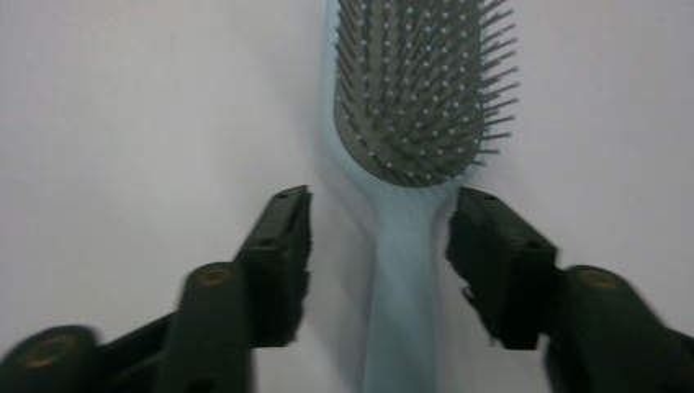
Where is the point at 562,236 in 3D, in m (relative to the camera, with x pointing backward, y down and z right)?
(-0.163, 0.019, 0.100)

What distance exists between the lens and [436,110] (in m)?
0.113

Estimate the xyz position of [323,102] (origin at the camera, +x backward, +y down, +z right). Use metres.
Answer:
(-0.141, -0.037, -0.009)

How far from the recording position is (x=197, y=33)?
0.506 ft

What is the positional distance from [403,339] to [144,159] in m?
0.120

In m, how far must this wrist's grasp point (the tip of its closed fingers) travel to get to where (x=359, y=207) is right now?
0.040

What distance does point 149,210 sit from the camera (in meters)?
0.141

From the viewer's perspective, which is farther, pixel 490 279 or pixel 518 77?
pixel 518 77

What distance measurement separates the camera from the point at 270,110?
0.154 meters

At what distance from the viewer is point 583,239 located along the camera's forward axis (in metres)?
0.165

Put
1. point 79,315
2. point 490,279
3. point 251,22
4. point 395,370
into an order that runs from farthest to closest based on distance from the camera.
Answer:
point 251,22, point 79,315, point 395,370, point 490,279

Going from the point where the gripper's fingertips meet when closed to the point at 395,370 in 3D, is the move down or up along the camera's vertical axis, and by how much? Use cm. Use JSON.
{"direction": "down", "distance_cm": 4.4}

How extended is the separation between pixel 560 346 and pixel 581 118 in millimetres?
149

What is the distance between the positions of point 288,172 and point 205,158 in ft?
0.114

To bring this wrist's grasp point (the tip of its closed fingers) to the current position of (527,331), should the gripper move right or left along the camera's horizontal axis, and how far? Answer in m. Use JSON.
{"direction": "right", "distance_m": 0.029}

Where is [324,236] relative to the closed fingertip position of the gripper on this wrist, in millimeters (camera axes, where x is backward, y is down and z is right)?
(-36, 10, -18)

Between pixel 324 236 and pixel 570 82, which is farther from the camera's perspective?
pixel 570 82

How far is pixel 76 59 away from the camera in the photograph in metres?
0.145

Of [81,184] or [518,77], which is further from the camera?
[518,77]

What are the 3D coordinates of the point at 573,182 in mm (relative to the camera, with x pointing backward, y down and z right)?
(-168, -6, 108)

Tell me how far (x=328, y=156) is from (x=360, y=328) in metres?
0.073

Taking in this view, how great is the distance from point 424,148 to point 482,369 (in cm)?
9.8

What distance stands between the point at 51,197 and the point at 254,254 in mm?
116

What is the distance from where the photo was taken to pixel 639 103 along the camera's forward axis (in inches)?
7.10

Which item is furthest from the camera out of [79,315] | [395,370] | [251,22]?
[251,22]

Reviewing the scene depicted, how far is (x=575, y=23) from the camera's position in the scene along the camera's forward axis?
7.19 inches

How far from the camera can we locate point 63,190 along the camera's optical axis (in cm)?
13.7
